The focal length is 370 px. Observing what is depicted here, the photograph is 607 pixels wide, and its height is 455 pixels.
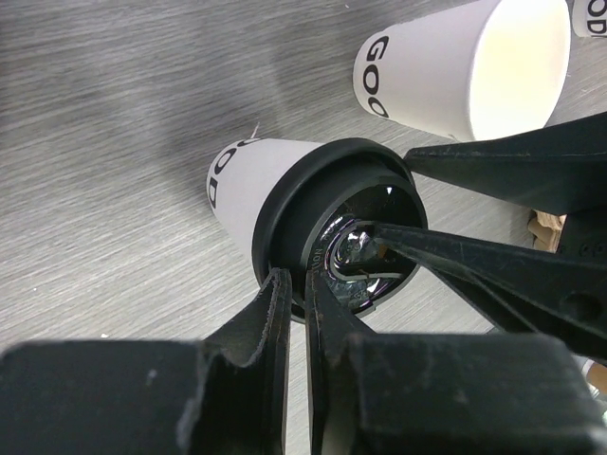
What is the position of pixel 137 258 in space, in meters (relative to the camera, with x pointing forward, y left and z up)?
(0.235, 0.105, -0.018)

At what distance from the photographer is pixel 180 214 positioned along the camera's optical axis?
240 mm

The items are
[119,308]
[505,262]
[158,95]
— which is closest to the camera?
[505,262]

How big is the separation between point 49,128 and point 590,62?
546mm

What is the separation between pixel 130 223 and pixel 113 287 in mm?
44

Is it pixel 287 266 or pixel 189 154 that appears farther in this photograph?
pixel 189 154

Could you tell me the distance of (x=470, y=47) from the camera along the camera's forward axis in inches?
6.94

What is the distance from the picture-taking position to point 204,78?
21.9 cm

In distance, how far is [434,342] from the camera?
3.4 cm

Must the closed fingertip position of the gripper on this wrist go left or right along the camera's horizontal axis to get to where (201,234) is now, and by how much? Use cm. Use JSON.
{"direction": "left", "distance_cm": 6.6}

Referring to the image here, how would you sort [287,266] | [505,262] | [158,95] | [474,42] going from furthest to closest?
[158,95], [474,42], [287,266], [505,262]

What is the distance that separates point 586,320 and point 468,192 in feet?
1.021

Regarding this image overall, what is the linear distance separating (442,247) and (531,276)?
0.101 ft

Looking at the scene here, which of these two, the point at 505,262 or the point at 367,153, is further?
the point at 367,153

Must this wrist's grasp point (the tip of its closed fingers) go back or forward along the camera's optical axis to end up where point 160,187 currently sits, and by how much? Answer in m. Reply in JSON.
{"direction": "forward", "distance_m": 0.078}

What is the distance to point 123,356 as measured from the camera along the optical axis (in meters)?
0.033

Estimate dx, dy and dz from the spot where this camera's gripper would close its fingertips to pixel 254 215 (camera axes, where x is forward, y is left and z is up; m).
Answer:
(0.005, 0.017, 0.024)

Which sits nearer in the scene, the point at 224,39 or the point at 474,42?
the point at 474,42

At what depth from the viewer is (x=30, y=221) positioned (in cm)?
19.8

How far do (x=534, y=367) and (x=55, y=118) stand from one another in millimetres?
226

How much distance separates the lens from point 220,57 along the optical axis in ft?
0.723

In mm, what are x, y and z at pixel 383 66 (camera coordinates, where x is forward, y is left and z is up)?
(238, -51, 105)

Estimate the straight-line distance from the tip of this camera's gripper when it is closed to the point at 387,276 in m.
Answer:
0.048

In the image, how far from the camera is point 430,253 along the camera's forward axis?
140mm

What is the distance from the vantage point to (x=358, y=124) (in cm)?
28.9

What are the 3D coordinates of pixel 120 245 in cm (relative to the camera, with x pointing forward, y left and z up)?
(22.7, 11.2, -1.0)

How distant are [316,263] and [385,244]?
0.032m
